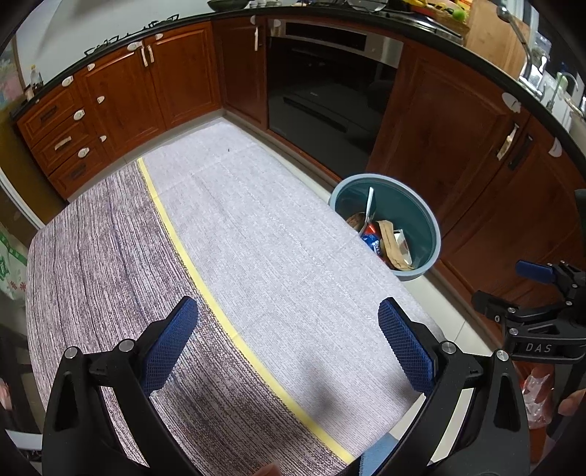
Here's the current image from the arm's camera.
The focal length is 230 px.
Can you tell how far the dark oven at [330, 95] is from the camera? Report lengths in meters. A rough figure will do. approx. 0.67 meters
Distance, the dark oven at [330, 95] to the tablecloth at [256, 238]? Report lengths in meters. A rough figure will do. approx. 0.66 meters
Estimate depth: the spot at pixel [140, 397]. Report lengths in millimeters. approx. 41 millimeters
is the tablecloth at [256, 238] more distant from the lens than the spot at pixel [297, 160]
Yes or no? no
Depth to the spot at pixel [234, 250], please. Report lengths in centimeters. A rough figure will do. approx. 28 centimeters
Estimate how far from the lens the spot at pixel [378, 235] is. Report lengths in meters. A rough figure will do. approx. 0.46 meters
